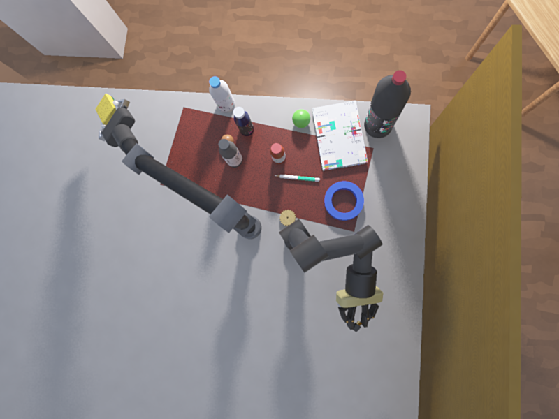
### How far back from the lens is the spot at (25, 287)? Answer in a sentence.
The z-distance from the camera to the spot at (25, 287) is 49.1 inches.

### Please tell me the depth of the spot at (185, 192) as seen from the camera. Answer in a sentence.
The z-distance from the camera to the spot at (185, 192) is 33.5 inches.

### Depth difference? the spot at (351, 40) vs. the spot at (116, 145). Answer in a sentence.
Compared with the spot at (116, 145), the spot at (351, 40) is farther from the lens by 37.2 inches.

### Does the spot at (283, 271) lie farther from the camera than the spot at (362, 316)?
Yes

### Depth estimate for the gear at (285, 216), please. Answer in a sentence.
The camera is separated from the gear at (285, 216) by 47.2 inches.

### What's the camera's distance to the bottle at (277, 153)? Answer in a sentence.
By my estimate, the bottle at (277, 153) is 45.5 inches from the camera.

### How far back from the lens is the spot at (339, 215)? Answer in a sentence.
The distance between the lens and the spot at (339, 215) is 46.3 inches.

